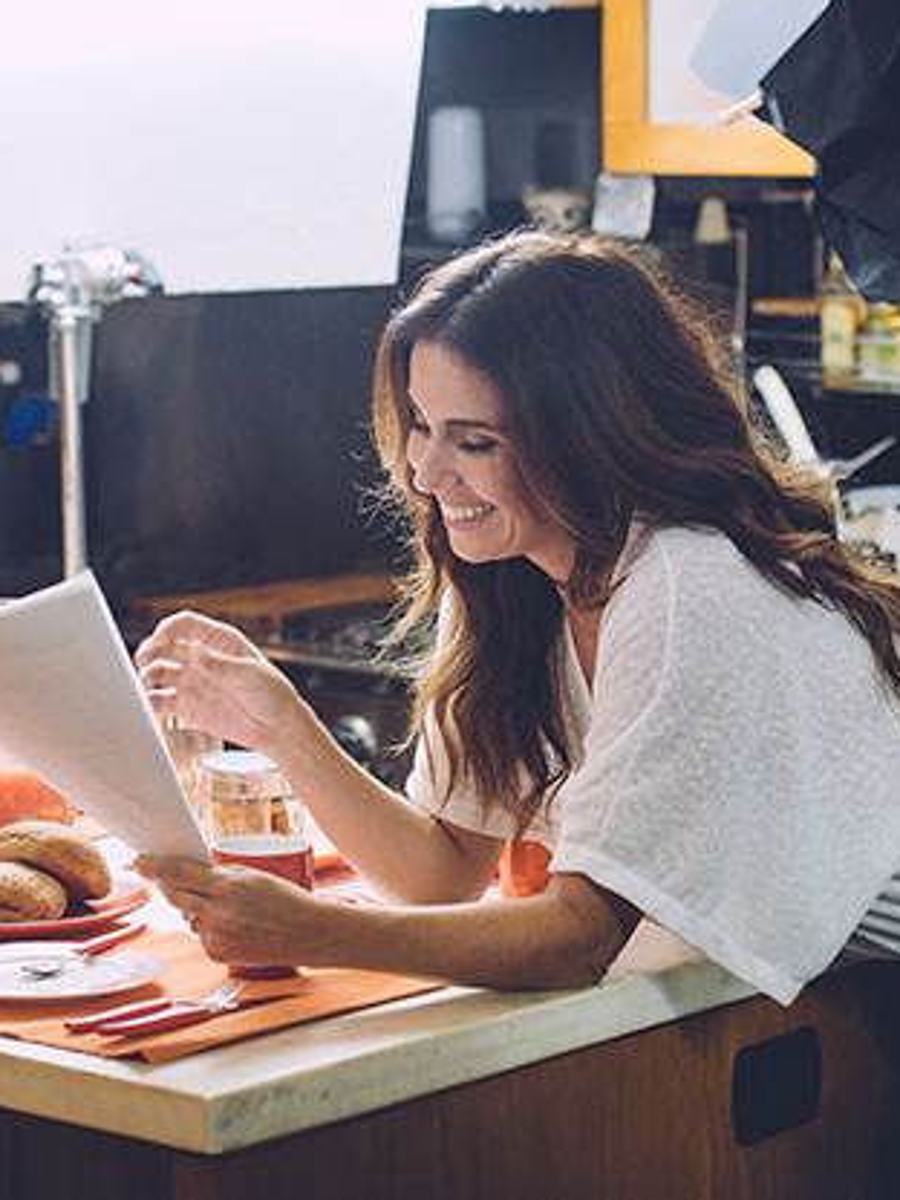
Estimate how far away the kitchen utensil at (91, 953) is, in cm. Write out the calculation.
Opposite edges: (27, 975), (146, 925)
True size: about 10.5 cm
Size in the image = sqrt((146 - 27)^2 + (975 - 925)^2) = 129 px
Focal length: about 2490 px
Distance = focal length * true size / size in the image = 2490 * 10.5 / 129 = 202.7 cm
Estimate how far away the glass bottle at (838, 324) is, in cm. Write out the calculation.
Opposite edges: (834, 252), (830, 379)
True size: about 21.0 cm
Size in the image = sqrt((834 - 830)^2 + (379 - 252)^2) = 127 px
Distance = focal length * true size / size in the image = 2490 * 21.0 / 127 = 411.7 cm
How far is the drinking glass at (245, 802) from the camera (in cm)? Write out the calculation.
Opposite edges: (198, 813), (304, 813)
True size: about 9.8 cm
Size in the image = 304 - 198 = 106 px
Distance = focal length * true size / size in the image = 2490 * 9.8 / 106 = 230.2 cm
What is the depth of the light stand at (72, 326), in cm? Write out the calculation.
Opposite edges: (148, 262), (64, 576)
True size: about 36.0 cm
Size in the image = sqrt((148 - 64)^2 + (576 - 262)^2) = 325 px
Distance = focal length * true size / size in the image = 2490 * 36.0 / 325 = 275.8 cm
